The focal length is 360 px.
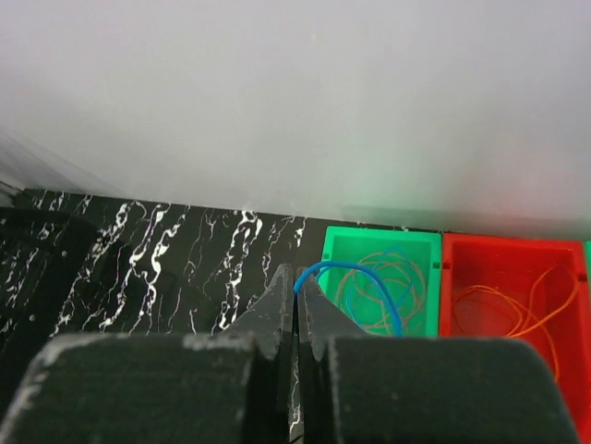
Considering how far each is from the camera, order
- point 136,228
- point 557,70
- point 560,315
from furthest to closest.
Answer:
point 136,228
point 560,315
point 557,70

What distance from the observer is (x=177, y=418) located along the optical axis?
29 millimetres

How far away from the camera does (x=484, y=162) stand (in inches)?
11.93

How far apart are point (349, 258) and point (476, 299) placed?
0.146m

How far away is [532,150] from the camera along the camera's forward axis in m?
0.276

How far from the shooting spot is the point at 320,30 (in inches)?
8.72

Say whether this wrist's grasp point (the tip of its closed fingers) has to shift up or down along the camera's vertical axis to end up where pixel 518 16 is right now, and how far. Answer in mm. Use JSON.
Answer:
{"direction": "up", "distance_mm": 128}

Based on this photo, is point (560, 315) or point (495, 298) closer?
point (560, 315)

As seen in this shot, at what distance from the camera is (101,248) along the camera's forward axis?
1.929 feet

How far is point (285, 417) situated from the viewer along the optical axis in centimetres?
6.2

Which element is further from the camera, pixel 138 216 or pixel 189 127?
pixel 138 216

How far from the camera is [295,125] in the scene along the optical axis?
1.038 ft

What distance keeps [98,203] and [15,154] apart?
0.137 m

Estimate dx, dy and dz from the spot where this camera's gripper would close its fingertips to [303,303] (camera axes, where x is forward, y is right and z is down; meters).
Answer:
(-0.048, 0.003, 0.002)

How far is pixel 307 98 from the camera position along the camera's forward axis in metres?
0.281

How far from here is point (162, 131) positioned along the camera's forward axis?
0.380 metres

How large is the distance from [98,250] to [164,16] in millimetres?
460

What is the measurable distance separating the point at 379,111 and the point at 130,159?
13.26 inches

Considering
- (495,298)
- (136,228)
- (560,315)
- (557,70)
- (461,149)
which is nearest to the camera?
(557,70)

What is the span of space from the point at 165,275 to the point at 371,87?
40.8 cm

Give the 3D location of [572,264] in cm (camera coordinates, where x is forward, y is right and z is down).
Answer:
(32.2, 24.7, 3.4)

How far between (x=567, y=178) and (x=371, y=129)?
16.8cm

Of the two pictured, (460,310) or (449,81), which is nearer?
(449,81)

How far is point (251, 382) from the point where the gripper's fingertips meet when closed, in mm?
110

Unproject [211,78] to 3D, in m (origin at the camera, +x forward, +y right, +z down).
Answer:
(0.285, -0.069, -0.117)

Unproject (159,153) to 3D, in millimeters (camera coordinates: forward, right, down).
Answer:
(428, -166, -86)

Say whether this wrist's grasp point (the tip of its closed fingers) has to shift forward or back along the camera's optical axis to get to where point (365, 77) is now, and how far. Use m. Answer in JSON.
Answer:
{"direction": "forward", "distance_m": 0.099}
